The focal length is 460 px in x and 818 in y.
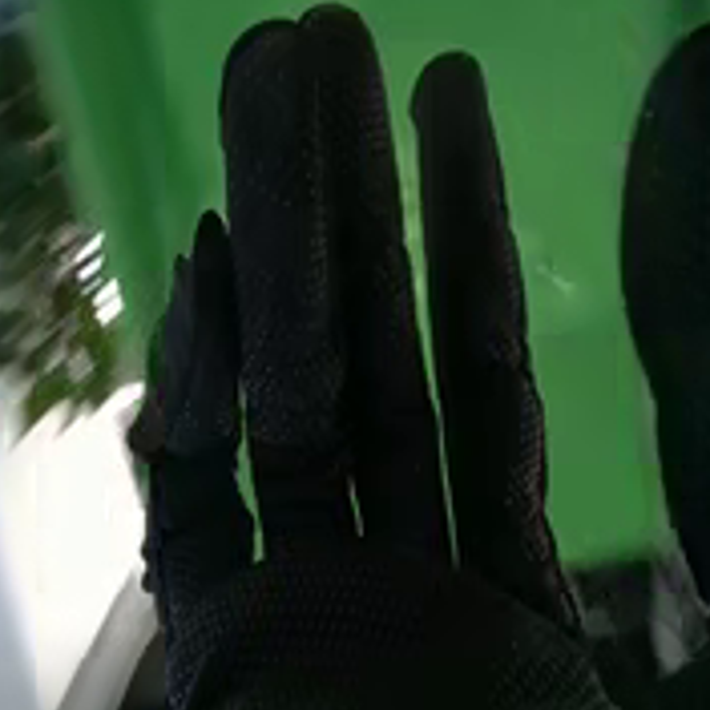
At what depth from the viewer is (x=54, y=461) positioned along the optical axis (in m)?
2.88

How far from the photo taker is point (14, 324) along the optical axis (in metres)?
2.60

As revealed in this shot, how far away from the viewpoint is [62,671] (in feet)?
9.06

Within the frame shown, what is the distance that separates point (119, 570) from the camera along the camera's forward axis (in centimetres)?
335.6

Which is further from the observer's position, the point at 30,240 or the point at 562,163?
the point at 30,240

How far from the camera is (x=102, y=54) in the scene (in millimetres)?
1112

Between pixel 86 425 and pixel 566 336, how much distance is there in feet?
10.36

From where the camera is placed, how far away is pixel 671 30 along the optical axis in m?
0.99

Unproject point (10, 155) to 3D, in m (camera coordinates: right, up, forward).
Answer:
(-1.858, 0.607, 2.453)

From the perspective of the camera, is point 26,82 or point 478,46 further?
point 26,82

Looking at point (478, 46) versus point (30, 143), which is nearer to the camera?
point (478, 46)

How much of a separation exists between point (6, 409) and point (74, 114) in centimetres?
200.9

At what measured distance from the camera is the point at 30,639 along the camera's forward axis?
257.7 cm

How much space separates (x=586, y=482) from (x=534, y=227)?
47.1 centimetres

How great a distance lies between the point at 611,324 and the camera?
1.19 meters

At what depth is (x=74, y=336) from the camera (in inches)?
104.96

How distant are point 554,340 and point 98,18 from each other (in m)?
1.25

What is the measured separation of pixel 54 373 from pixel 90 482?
2.206 ft

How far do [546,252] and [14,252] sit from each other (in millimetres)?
2764

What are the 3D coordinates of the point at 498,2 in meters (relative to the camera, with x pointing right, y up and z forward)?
(0.336, 0.466, 1.045)

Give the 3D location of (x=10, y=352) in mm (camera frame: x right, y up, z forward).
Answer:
(-1956, 8, 2602)
